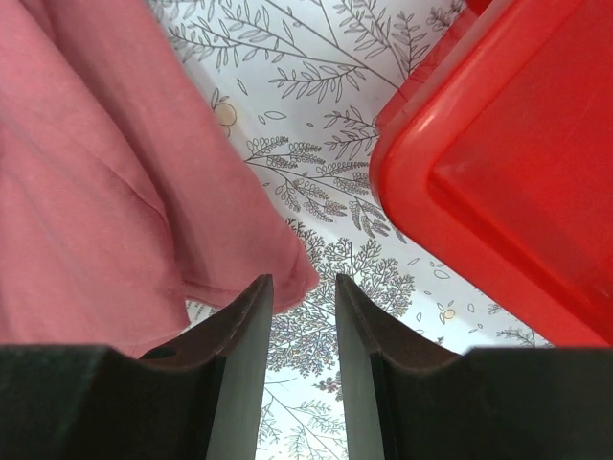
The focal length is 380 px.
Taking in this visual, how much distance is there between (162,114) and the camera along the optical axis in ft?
0.499

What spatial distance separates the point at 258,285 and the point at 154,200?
61mm

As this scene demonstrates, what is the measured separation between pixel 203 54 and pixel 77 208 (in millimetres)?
80

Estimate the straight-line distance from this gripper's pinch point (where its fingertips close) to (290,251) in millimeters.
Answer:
40

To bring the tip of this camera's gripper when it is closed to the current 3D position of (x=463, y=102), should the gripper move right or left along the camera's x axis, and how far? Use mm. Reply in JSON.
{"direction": "right", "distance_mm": 40}

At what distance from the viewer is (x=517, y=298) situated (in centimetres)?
12.9

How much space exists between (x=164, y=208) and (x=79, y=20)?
75 mm

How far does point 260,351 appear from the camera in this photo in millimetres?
108

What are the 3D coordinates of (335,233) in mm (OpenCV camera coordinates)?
(15, 0, 198)

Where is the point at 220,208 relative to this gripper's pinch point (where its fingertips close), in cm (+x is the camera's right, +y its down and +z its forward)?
(-3.7, -3.1, 1.9)

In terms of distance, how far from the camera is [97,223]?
0.495 feet

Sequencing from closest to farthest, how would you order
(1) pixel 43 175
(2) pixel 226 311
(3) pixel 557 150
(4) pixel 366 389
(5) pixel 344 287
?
(4) pixel 366 389
(2) pixel 226 311
(5) pixel 344 287
(1) pixel 43 175
(3) pixel 557 150

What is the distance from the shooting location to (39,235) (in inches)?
6.48

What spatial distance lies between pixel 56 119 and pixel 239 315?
4.13 inches

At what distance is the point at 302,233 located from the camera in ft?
0.642

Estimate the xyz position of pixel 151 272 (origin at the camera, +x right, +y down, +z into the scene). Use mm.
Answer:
(-65, 16, 157)

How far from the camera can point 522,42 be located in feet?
0.290

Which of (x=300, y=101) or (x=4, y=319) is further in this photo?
(x=4, y=319)

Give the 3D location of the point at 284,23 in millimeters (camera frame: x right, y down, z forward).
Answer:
(-9, -84, 150)

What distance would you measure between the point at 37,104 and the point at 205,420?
13.5cm

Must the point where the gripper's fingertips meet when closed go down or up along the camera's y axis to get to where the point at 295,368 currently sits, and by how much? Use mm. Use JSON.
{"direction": "down", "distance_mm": 67}

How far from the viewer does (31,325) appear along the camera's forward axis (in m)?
0.186

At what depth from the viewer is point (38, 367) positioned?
3.3 centimetres

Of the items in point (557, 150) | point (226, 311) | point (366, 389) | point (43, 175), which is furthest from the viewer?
point (557, 150)

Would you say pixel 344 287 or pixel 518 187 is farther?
pixel 518 187

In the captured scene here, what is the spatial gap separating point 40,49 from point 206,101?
5.9 cm

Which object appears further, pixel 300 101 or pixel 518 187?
pixel 518 187
